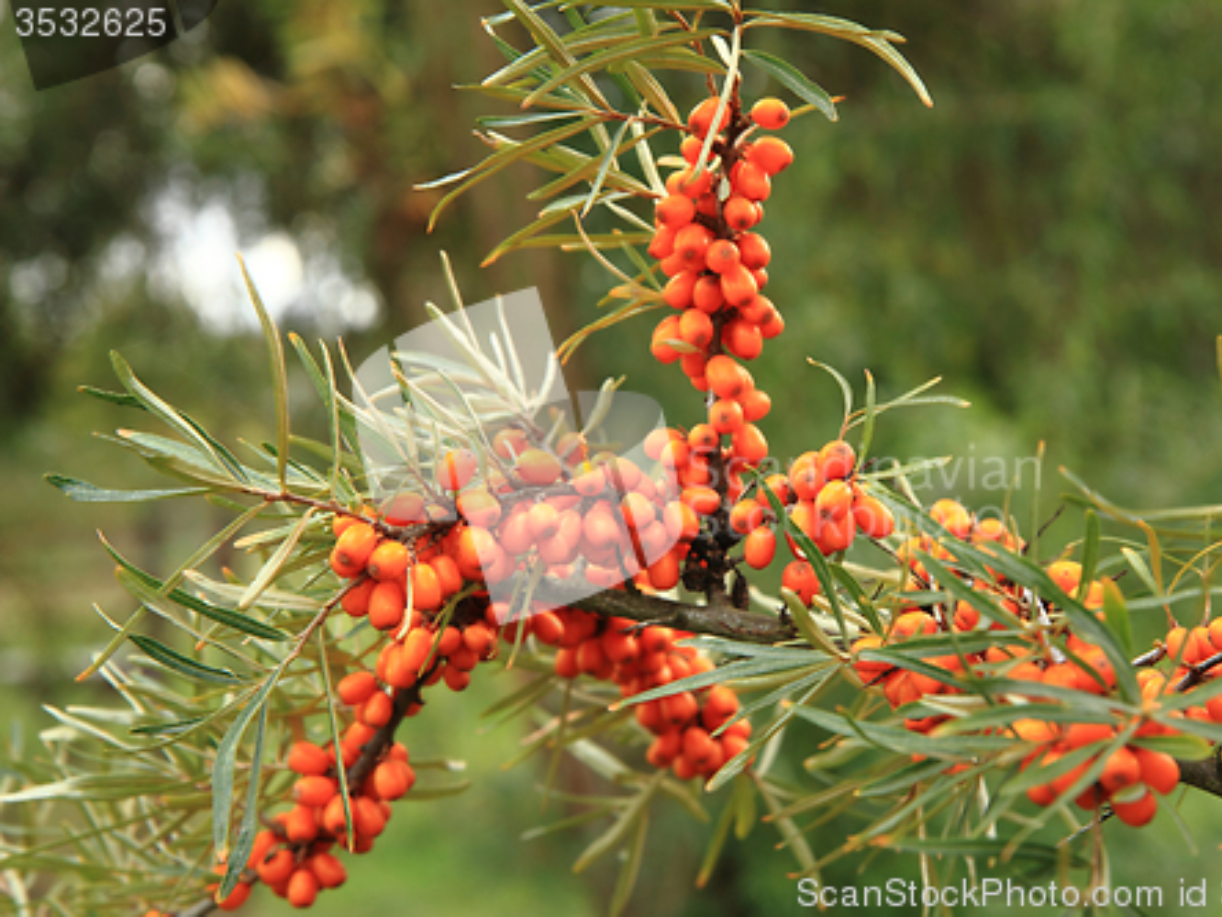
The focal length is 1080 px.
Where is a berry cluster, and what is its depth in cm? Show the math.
Position in the image: (722, 268)
Endpoints: (725, 100), (727, 464)
Size in the image = sqrt((727 - 725)^2 + (464 - 100)^2) = 364 px
Physical size: about 8.3 cm
Depth = focal length * physical size / size in the image = 1080 * 8.3 / 364 = 24.6 cm
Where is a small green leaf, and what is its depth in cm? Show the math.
Position in the image: (276, 373)
Endpoints: (243, 257), (284, 488)
Size in the image = sqrt((284 - 243)^2 + (488 - 257)^2) = 235 px
Physical size: about 4.4 cm
Depth = focal length * physical size / size in the image = 1080 * 4.4 / 235 = 20.2 cm
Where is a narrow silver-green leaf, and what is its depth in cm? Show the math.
Position in the image: (111, 494)
Endpoints: (45, 480), (207, 491)
Size in the image = sqrt((207 - 45)^2 + (491 - 480)^2) = 162 px
Physical size: about 3.2 cm
Depth = focal length * physical size / size in the image = 1080 * 3.2 / 162 = 21.3 cm
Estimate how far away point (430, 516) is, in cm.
23.8
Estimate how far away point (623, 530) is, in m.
0.239
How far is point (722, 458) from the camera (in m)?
0.262
